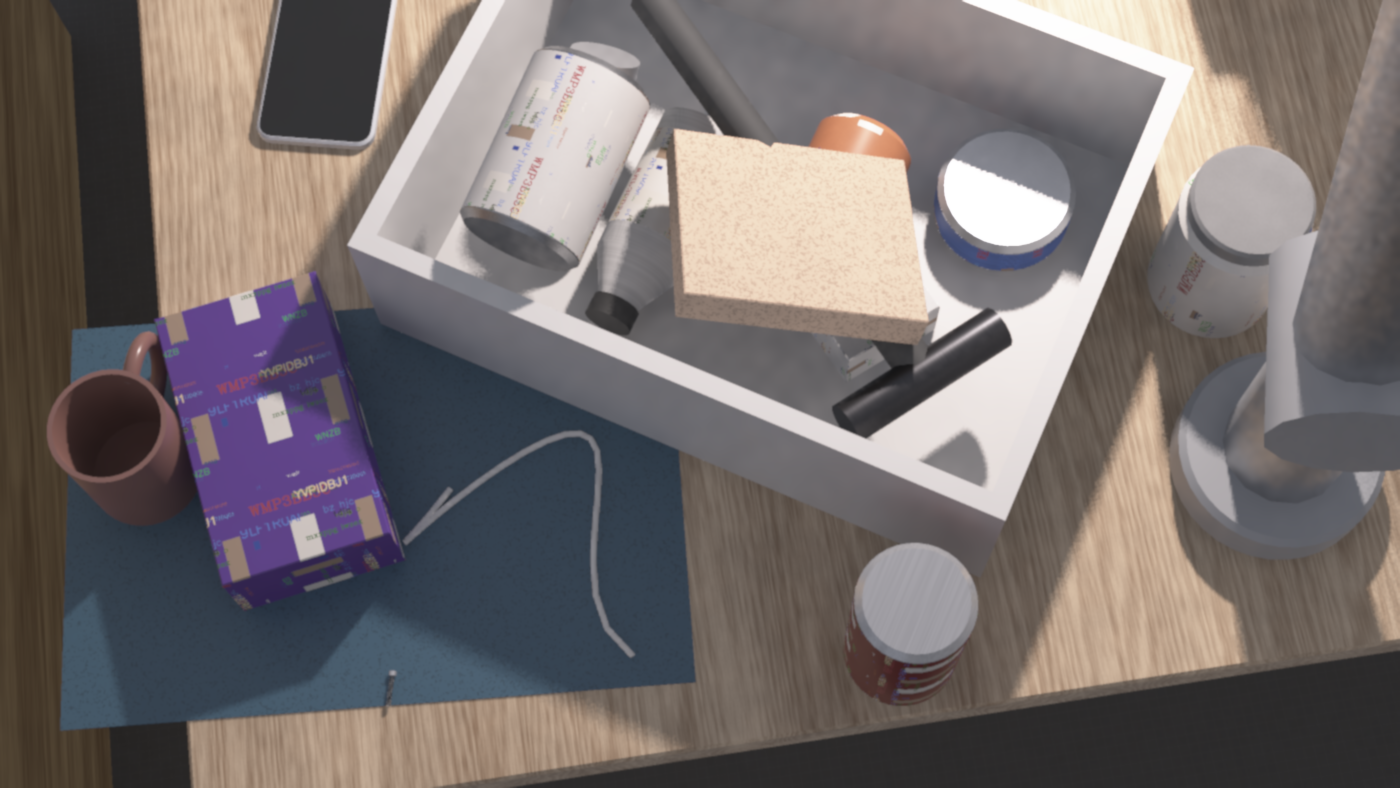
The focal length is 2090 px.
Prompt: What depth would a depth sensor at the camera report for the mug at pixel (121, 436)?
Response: The depth is 1.27 m.

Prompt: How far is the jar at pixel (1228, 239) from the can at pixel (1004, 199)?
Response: 0.15 m

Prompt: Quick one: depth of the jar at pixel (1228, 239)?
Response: About 1.18 m from the camera.

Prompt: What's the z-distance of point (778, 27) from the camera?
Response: Somewhere near 1.36 m.

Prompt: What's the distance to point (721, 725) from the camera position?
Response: It's roughly 1.21 m from the lens.

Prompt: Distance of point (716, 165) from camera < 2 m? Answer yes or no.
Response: yes

